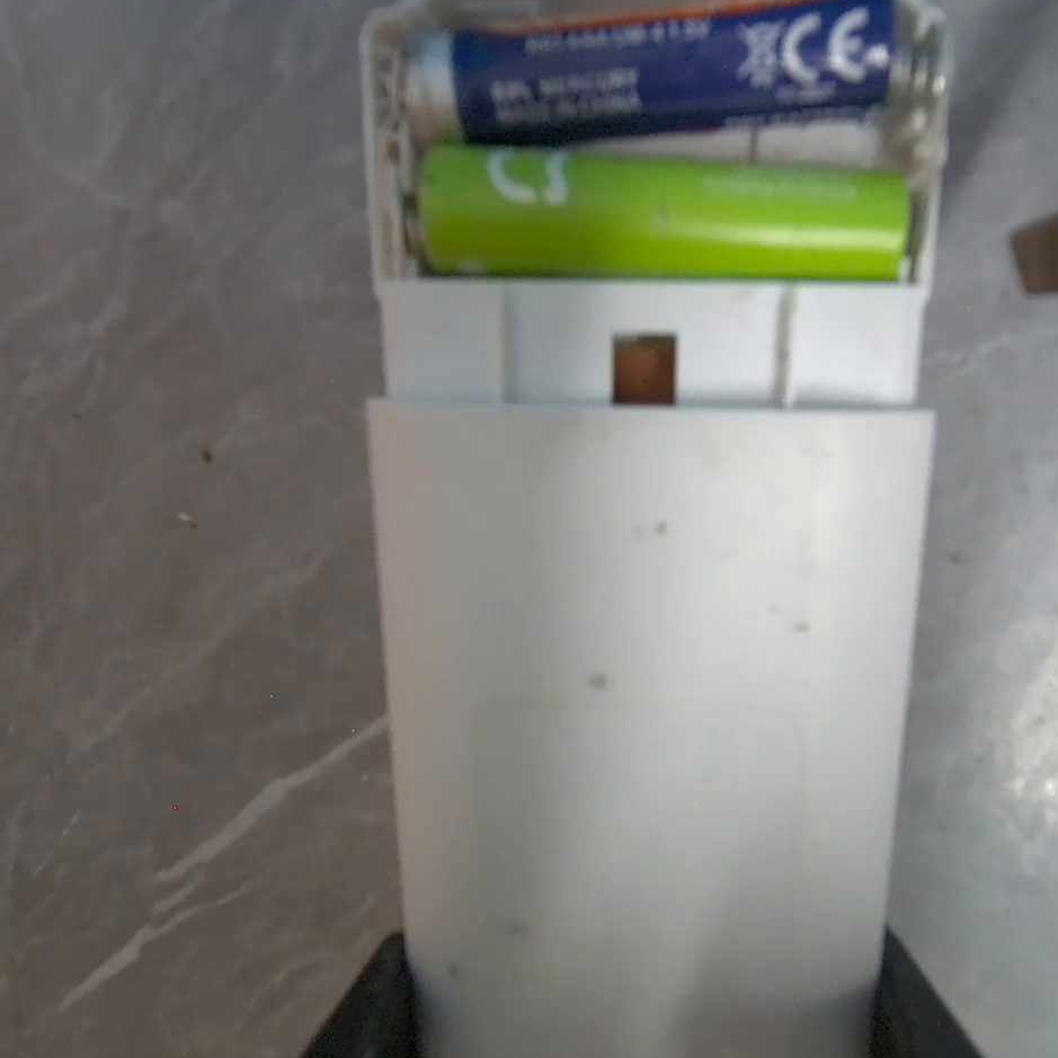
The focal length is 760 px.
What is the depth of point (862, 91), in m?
0.066
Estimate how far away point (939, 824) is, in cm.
9.1
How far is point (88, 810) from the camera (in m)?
0.125
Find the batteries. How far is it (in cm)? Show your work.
Pixel: (663, 220)
Edge pixels: (416, 208), (908, 221)
Apparent size = sqrt((908 - 416)**2 + (221 - 208)**2) = 492 px
Physical size ~ 4.4 cm
Depth = focal length * physical size / apparent size = 760 * 4.4 / 492 = 6.8 cm
